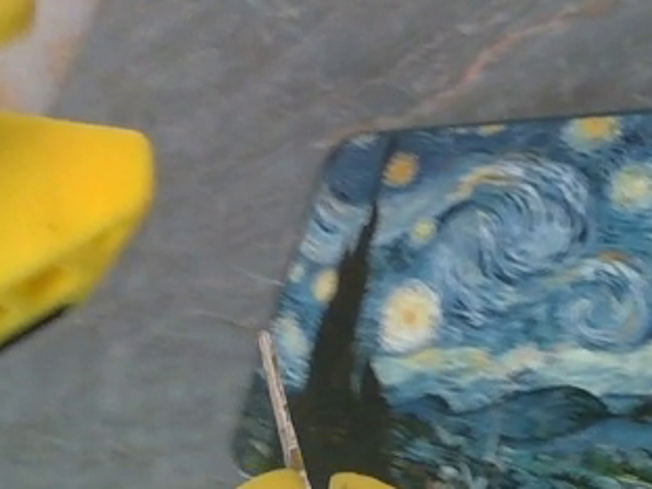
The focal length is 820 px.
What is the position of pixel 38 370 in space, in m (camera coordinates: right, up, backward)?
(-0.186, -0.082, -0.533)

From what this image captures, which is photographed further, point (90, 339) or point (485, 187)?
point (90, 339)

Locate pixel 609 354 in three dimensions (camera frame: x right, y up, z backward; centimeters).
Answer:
(7.1, -2.7, -20.5)

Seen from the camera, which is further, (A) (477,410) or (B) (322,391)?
(B) (322,391)

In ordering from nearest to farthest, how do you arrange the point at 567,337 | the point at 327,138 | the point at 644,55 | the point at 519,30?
the point at 567,337 < the point at 644,55 < the point at 519,30 < the point at 327,138

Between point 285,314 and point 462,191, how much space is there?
77 mm

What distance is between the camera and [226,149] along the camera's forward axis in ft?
1.625

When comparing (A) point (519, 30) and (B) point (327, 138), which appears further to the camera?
(B) point (327, 138)

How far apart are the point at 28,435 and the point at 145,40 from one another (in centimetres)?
30.9

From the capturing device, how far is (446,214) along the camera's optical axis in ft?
0.847

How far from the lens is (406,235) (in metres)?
0.267

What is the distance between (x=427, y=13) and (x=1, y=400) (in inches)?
14.61

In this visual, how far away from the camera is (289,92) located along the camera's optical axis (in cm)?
47.6

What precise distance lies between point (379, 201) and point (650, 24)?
0.479 ft

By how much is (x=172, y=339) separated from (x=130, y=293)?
6.1cm

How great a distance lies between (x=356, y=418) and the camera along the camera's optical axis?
0.250 m

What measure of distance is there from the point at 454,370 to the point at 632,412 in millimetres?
53

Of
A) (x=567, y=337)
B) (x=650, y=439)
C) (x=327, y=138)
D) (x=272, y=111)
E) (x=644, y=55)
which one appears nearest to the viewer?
(x=650, y=439)

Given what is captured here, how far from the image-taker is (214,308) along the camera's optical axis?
0.439 metres

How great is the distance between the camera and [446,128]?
0.896 feet

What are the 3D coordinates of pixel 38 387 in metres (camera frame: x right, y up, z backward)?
(-0.183, -0.091, -0.524)

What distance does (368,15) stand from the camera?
1.500 feet

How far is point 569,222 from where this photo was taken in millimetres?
228
